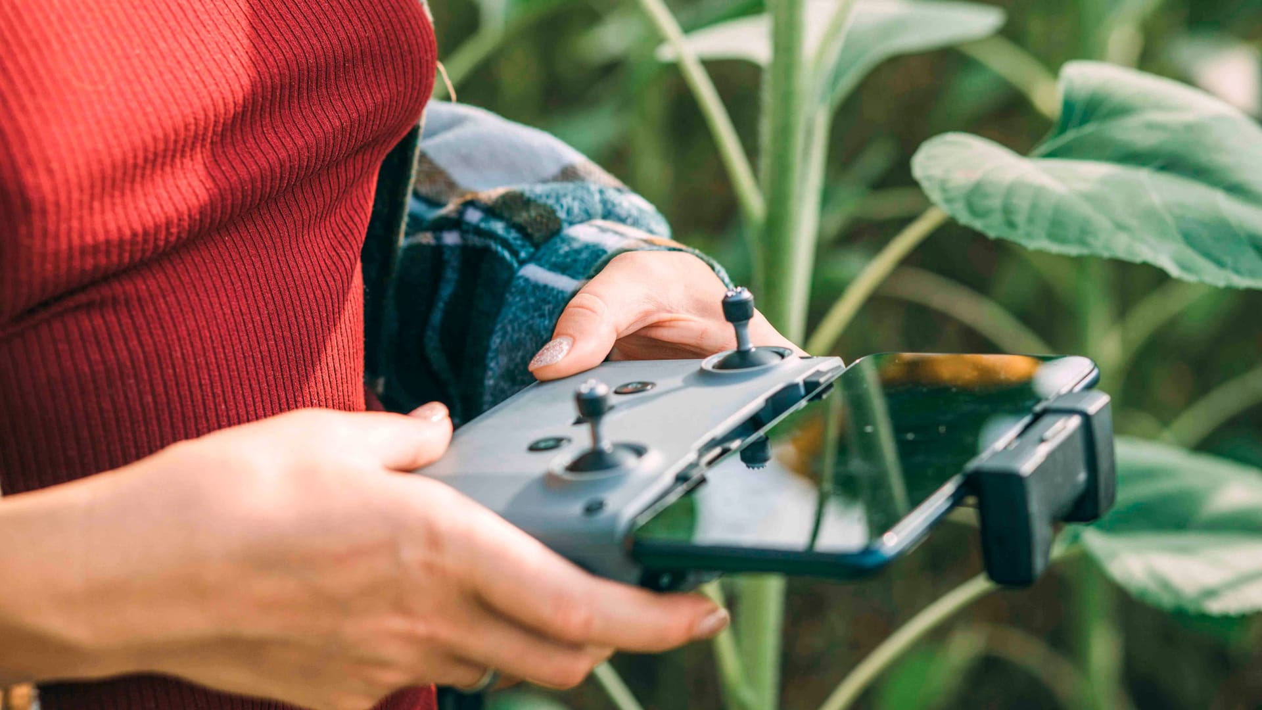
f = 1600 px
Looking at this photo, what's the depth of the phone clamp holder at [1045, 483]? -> Somewhere near 44.8 centimetres.
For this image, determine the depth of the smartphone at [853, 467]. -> I'd say 46.4 centimetres.
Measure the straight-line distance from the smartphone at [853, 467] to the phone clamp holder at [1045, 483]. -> roughly 5.4 centimetres
